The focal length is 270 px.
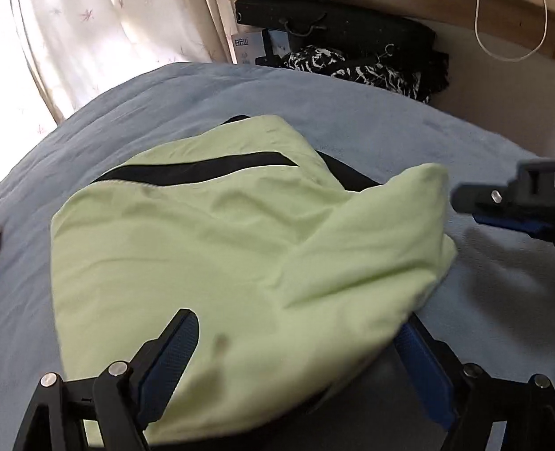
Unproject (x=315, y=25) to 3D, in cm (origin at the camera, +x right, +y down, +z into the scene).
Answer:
(10.7, -63.2, 68.3)

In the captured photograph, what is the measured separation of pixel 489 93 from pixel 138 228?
3.238ft

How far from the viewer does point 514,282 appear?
0.448 feet

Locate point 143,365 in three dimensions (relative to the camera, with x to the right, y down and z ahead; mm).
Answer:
(-43, 44, 71)

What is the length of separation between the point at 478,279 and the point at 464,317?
0.107 feet

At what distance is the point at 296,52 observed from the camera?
0.83 metres

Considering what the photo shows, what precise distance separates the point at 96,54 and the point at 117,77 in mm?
157

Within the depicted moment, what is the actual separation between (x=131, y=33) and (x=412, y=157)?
120.7 centimetres

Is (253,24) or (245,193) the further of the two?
(253,24)

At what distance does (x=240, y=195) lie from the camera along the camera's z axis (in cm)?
19.8

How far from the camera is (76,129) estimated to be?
0.64m

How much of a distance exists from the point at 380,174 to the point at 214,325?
0.20 meters

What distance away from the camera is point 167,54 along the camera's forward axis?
975 millimetres

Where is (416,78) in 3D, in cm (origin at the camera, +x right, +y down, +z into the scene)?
(41.4, -45.8, 66.8)

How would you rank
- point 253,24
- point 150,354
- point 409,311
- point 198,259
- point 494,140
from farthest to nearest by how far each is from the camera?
point 253,24
point 494,140
point 198,259
point 409,311
point 150,354

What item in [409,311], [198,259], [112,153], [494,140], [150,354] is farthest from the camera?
[112,153]

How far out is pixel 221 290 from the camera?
0.505ft

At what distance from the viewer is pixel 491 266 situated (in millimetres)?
151

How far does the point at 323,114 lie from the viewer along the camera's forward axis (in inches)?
13.78

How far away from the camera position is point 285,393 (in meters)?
0.10

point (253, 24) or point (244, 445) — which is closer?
point (244, 445)

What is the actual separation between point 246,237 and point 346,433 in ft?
0.43

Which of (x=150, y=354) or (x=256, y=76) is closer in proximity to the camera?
(x=150, y=354)
